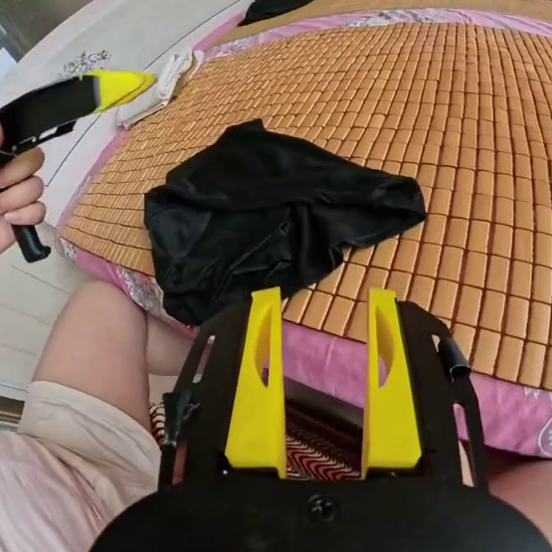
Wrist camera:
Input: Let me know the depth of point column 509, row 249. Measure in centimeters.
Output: 22.4 cm
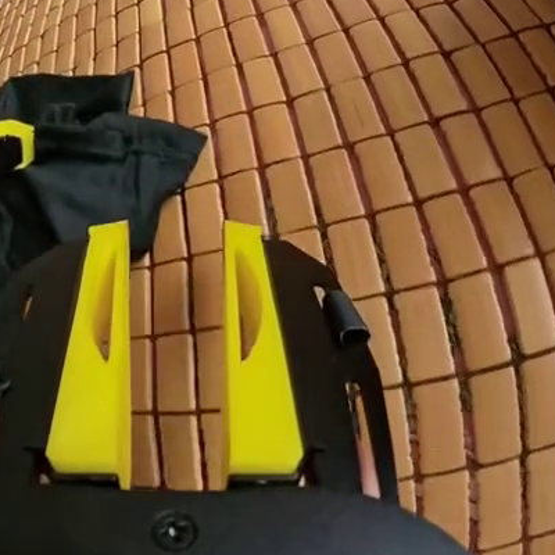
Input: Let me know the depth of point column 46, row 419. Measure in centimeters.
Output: 5.9 cm
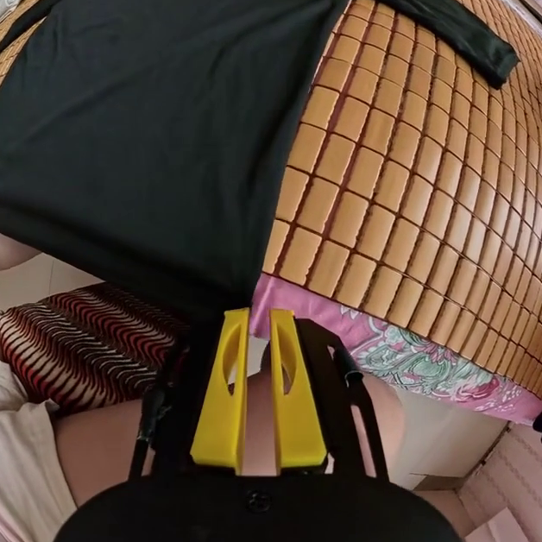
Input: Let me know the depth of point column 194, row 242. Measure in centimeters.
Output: 19.0 cm
